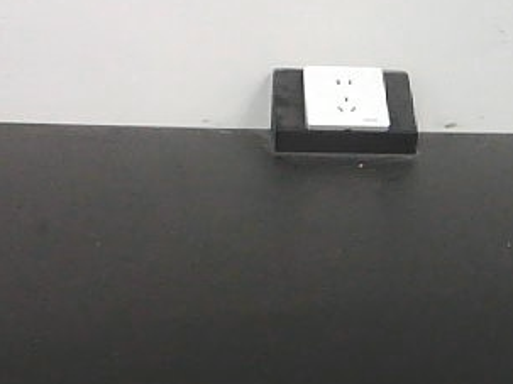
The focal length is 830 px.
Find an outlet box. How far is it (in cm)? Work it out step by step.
Position in the image: (344, 97)
Endpoints: (305, 98), (385, 98)
Span in pixels = 385 - 305 = 80 px
True span ≈ 8.2 cm
Distance = focal length · true span / span in pixels = 830 · 8.2 / 80 = 85.1 cm
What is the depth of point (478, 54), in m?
0.896
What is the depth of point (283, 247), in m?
0.625
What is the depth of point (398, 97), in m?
0.867
